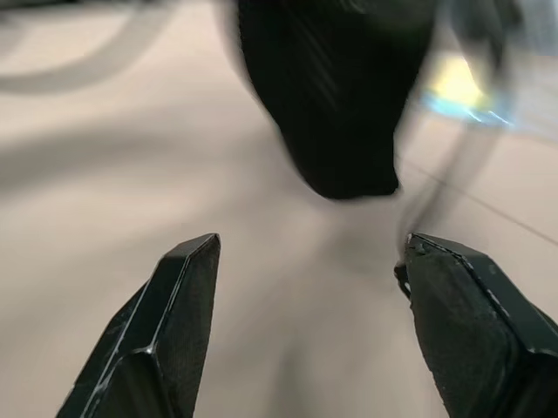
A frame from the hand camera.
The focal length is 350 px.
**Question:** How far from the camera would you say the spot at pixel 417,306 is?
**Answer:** 9.1 centimeters

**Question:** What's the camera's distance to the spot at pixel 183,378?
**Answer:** 6.7 centimeters

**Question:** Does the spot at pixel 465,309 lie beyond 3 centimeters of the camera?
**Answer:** yep

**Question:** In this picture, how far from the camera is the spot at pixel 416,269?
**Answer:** 9.3 centimeters

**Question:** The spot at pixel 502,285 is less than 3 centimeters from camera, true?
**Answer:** nope

